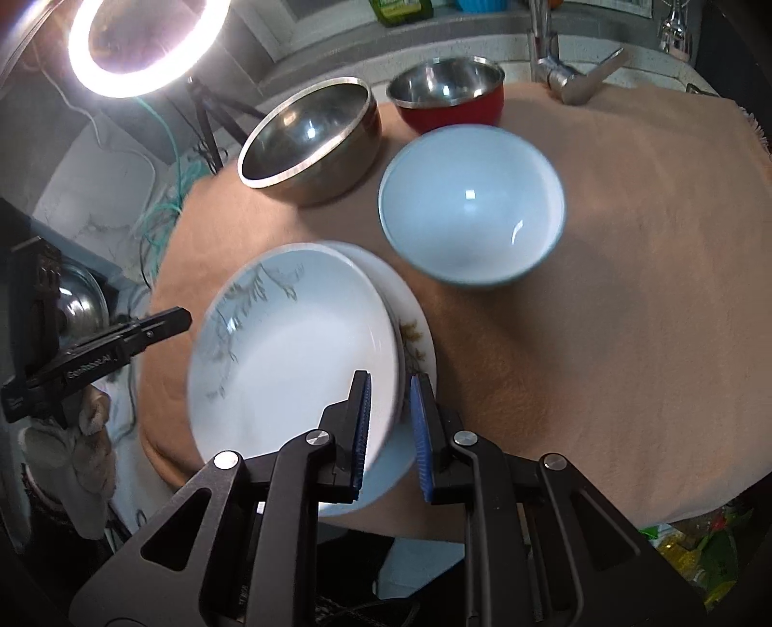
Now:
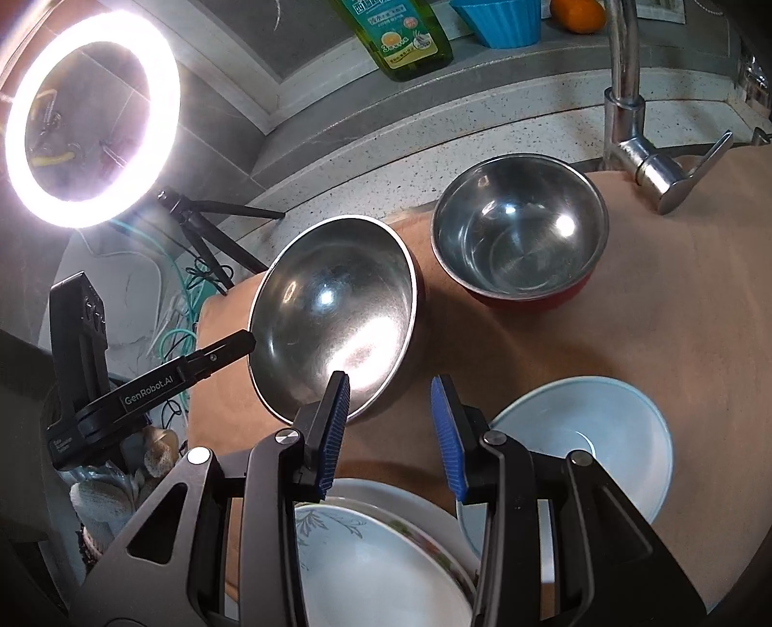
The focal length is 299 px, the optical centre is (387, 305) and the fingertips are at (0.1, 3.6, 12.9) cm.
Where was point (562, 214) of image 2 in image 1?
[479, 89]
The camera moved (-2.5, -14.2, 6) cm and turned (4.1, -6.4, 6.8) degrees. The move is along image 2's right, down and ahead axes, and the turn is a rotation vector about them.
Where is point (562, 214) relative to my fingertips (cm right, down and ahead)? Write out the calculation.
In image 1: (479, 89)
Lens distortion: too large to triangulate
Estimated depth ≈ 16.4 cm
Right of the camera ≈ 11.4 cm
Down from the camera ≈ -5.9 cm
From the fingertips = (right, down, depth) - fingertips = (11.4, -5.9, 16.4) - (0.1, 3.6, 12.9) = (11.3, -9.5, 3.5) cm
Between the fingers? no
